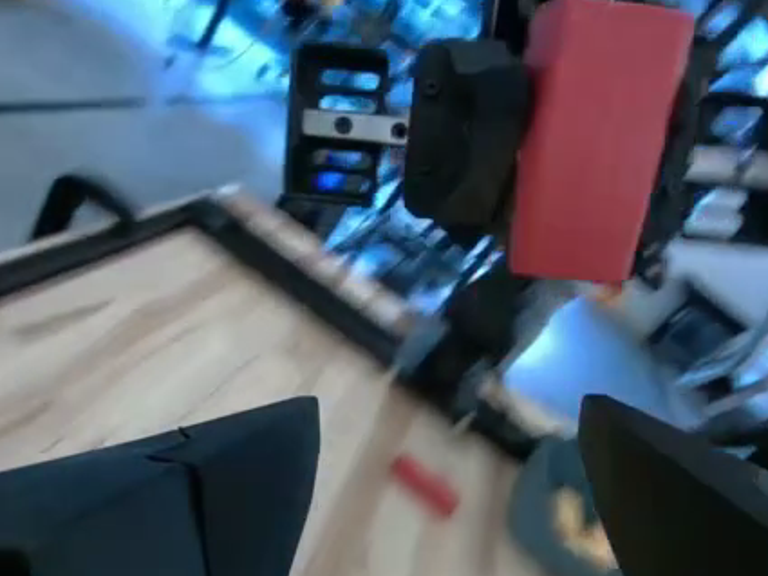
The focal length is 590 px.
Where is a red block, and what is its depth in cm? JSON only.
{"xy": [604, 56], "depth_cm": 14.8}
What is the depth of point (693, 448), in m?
0.081
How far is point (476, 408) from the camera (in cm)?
75.3
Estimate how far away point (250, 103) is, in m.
4.316
